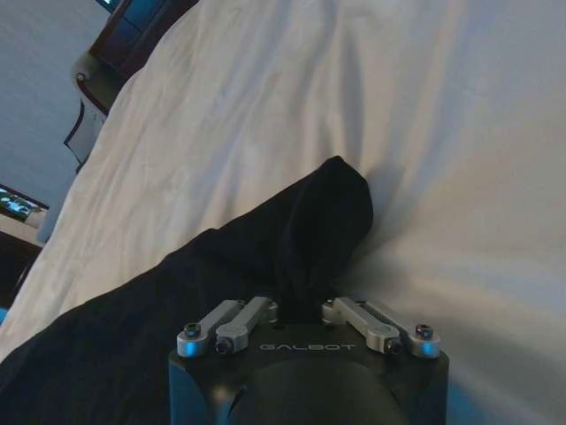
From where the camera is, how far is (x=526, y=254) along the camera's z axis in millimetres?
134

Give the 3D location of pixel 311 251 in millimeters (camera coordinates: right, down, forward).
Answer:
(18, 20, 193)

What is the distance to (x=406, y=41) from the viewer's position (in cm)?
24.4

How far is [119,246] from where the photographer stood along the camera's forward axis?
0.433 meters

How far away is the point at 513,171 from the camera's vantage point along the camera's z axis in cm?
15.1

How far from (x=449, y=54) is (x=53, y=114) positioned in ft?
13.382

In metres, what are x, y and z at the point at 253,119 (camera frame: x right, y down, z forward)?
(-0.027, -0.102, 0.365)

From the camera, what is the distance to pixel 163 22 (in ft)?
8.641

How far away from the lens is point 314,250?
0.634 feet

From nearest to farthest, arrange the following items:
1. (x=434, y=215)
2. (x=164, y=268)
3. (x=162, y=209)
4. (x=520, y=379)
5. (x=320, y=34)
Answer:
1. (x=520, y=379)
2. (x=434, y=215)
3. (x=164, y=268)
4. (x=320, y=34)
5. (x=162, y=209)

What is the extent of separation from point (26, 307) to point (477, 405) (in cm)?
73.8

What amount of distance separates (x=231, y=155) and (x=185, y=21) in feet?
3.343

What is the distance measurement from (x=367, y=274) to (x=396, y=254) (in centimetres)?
2.0

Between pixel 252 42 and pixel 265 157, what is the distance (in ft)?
0.835

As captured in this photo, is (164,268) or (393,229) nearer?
(393,229)

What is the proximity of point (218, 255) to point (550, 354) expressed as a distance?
196mm

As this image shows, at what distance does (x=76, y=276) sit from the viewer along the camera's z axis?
553 millimetres

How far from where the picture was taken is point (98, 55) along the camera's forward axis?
8.933 feet

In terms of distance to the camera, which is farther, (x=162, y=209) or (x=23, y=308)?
(x=23, y=308)

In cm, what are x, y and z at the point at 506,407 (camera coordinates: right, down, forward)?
(8.0, 6.7, 12.1)

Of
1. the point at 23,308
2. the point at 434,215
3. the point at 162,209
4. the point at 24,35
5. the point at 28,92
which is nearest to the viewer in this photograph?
the point at 434,215

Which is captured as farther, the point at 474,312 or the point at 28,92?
the point at 28,92

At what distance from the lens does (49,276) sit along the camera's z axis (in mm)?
648
